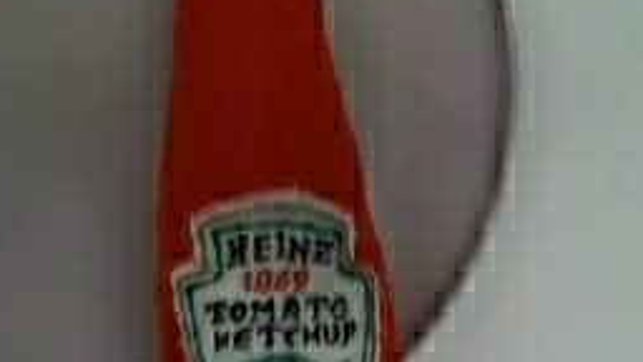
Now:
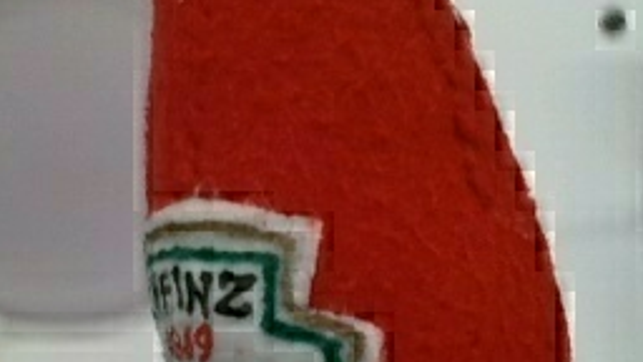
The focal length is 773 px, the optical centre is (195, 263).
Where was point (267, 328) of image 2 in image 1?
moved
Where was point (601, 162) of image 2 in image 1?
out of view
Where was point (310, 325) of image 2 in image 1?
moved
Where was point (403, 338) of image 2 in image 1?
moved
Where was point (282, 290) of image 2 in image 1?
moved
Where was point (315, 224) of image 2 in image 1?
moved
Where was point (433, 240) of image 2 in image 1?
moved
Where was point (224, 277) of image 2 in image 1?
moved
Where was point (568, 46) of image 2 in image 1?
out of view
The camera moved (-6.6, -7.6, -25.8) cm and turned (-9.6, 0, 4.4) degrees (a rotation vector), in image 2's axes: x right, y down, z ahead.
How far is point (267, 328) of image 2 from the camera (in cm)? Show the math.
In image 1: it moved, so can't triangulate
Estimated depth ≈ 13.0 cm
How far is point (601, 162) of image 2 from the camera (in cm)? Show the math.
In image 1: out of view, so can't triangulate
Estimated depth ≈ 47.1 cm
